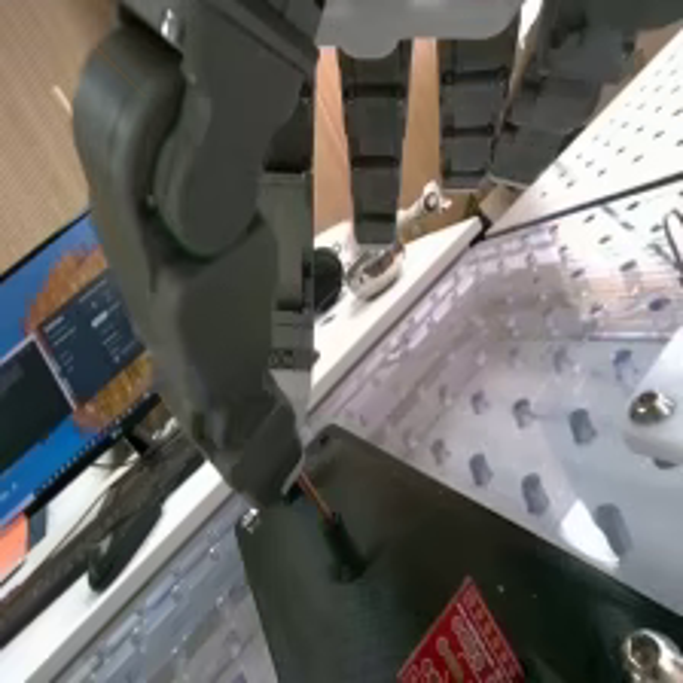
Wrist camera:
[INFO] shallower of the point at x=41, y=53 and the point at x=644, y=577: the point at x=644, y=577
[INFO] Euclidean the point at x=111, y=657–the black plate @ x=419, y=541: 19.4 cm
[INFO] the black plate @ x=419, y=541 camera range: 12.7 cm
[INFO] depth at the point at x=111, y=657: 22.2 cm
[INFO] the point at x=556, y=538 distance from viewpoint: 11.0 cm
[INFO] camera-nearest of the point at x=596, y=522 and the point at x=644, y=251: the point at x=596, y=522
